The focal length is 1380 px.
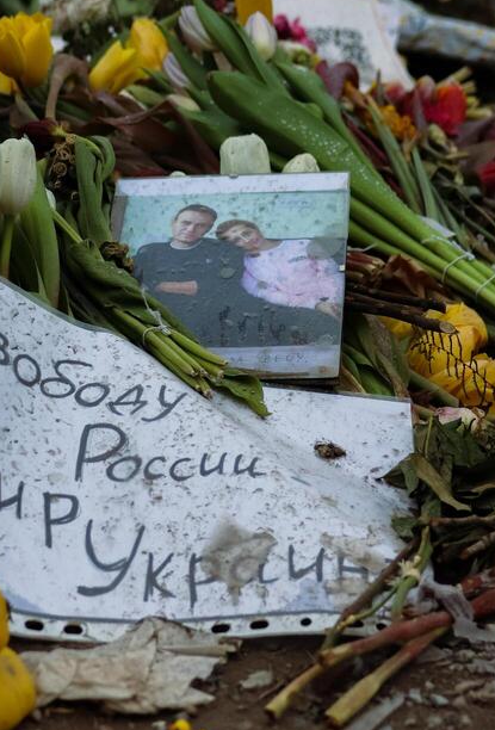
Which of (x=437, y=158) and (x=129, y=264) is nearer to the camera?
(x=129, y=264)

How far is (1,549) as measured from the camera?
1.98 metres

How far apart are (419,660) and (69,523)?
0.54 m

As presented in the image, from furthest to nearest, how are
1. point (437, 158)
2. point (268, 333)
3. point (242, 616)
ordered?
point (437, 158)
point (268, 333)
point (242, 616)

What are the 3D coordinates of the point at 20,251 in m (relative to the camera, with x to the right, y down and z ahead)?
(-0.40, -0.20, 2.40)

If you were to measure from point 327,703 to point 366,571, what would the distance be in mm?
262

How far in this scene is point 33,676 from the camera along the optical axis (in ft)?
5.98

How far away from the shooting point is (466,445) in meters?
2.30

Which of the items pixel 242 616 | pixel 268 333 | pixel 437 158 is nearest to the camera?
pixel 242 616

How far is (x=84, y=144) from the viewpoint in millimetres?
2655

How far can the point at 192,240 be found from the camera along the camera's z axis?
258 cm

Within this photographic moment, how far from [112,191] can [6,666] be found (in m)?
1.20

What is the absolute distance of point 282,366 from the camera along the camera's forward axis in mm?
2431

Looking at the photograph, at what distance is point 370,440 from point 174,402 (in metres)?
0.35

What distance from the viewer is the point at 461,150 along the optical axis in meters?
3.39

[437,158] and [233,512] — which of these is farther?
[437,158]

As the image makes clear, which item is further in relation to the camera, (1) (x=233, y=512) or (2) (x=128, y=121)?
(2) (x=128, y=121)

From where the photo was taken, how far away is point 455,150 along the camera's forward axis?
10.8 feet

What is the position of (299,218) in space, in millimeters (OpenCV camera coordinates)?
(99, -275, 2594)

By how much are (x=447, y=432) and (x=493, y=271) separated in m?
0.59

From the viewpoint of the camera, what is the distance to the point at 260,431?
230 cm

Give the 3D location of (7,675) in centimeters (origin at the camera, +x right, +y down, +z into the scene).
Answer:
(-30, 39, 173)

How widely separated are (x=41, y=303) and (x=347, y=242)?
70 centimetres
